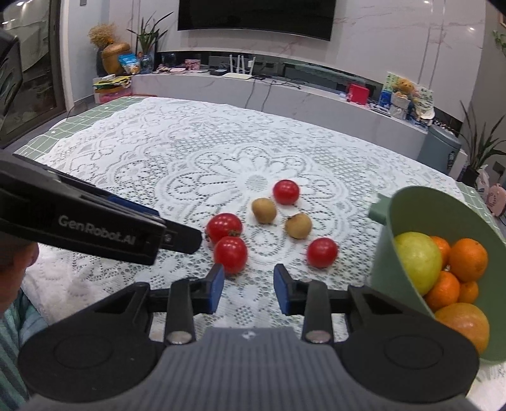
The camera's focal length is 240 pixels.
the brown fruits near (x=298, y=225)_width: 2.7 centimeters
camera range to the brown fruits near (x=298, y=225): 23.2 centimeters
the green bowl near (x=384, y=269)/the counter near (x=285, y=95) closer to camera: the green bowl
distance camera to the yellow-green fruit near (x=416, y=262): 15.8 centimeters
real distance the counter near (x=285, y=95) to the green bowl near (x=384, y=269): 153.3 centimeters
